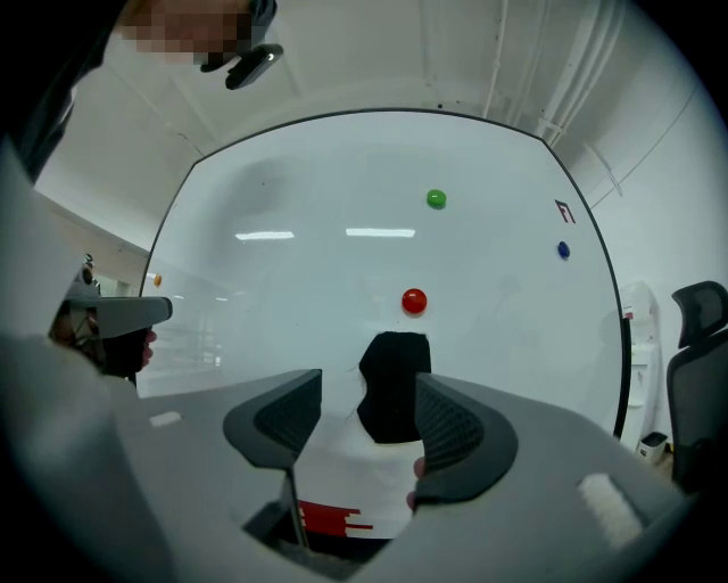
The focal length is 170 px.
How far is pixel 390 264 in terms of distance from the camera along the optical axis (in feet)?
0.717

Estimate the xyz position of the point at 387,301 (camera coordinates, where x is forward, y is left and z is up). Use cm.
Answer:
(20.7, -2.6, -1.6)

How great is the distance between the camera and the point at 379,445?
0.533 ft

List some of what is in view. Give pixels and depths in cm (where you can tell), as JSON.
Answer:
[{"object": "red marker scribble", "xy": [324, 519]}, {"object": "black eraser", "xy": [393, 387], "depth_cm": 17.6}, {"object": "red magnet", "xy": [415, 301], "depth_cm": 19.3}, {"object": "whiteboard", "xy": [342, 284], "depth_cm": 21.7}]

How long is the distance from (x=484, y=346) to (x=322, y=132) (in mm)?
521

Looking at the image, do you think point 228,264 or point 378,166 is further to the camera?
point 378,166

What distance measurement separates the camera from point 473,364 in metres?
0.179

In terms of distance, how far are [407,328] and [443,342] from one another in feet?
0.151

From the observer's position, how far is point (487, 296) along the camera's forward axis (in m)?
0.198

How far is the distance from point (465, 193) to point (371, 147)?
0.661ft

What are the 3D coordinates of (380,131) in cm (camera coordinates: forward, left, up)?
(30.0, -3.3, 34.5)

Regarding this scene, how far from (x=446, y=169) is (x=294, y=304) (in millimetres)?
341

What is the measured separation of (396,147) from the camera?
11.05 inches

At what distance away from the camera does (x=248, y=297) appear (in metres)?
0.222

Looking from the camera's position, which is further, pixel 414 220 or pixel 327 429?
pixel 414 220

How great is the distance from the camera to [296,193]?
0.266 metres

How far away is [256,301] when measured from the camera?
220mm
